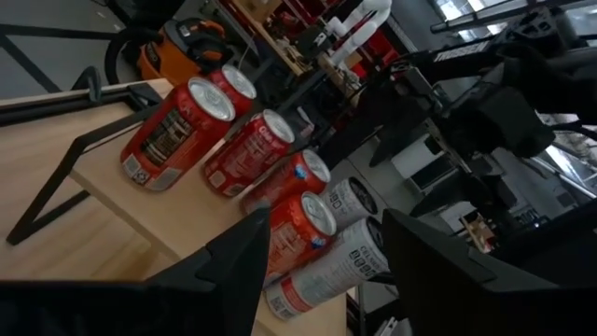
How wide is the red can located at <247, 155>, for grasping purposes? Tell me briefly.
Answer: Just about 5.9 cm.
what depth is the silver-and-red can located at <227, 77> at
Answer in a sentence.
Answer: It's 35.8 cm away.
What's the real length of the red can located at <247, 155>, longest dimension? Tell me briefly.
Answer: Looks like 12.6 cm.
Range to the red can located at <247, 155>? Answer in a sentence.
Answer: It's roughly 37.3 cm from the lens.
